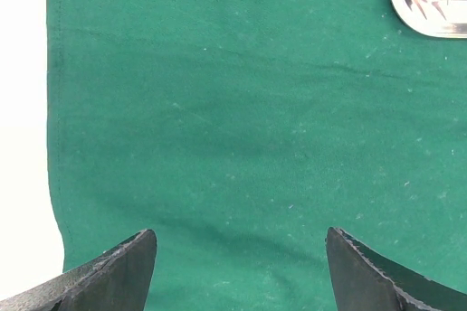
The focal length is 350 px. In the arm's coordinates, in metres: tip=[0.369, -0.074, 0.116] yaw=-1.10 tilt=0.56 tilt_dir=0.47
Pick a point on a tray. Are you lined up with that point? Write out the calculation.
Tray: pixel (459, 4)
Spot straight below the gripper: (247, 170)
Gap right in the image ≈ 0.130 m
Gap up in the image ≈ 0.107 m
Image right, in the arm's axes = (cos(yaw), sin(yaw)) = (cos(-1.10), sin(-1.10)) = (0.454, -0.891)
Image up, in the arm's axes = (-sin(yaw), cos(yaw)) = (0.891, 0.454)
Move = gap right × image right + gap up × image up = 0.130 × (0.454, -0.891) + 0.107 × (0.891, 0.454) = (0.154, -0.067) m
Target = tip + move = (0.369, -0.074) + (0.154, -0.067) = (0.523, -0.141) m
Distance to move = √(0.154² + (-0.067)²) = 0.168 m
Lined up (within 0.02 m)? 0.168 ≥ 0.02, so no
